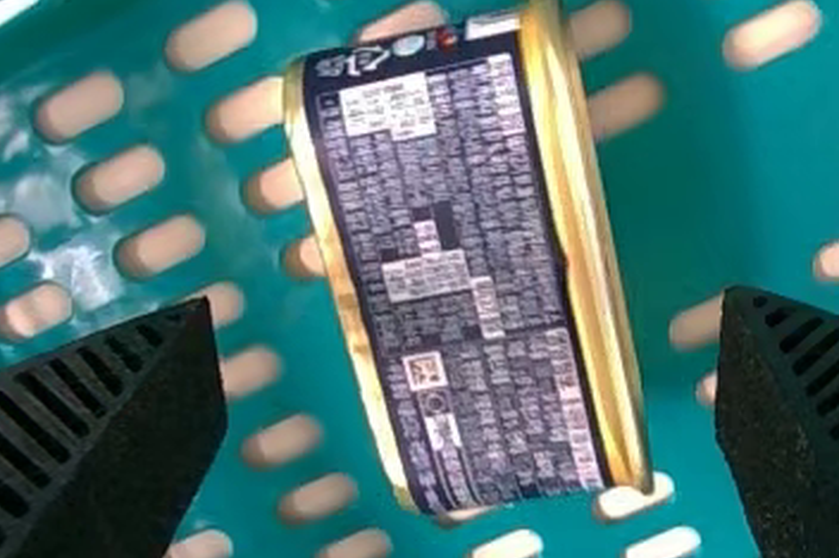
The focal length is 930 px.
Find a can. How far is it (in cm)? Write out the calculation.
Pixel: (442, 141)
Edges: (417, 35), (525, 497)
Span in the image = √((525 - 417)² + (497 - 35)²) = 474 px
Physical span ≈ 8.9 cm
Depth = focal length × physical span / span in the image = 930 × 8.9 / 474 = 17.5 cm
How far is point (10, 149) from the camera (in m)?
0.212
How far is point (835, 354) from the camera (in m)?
0.114
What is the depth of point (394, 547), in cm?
24.4
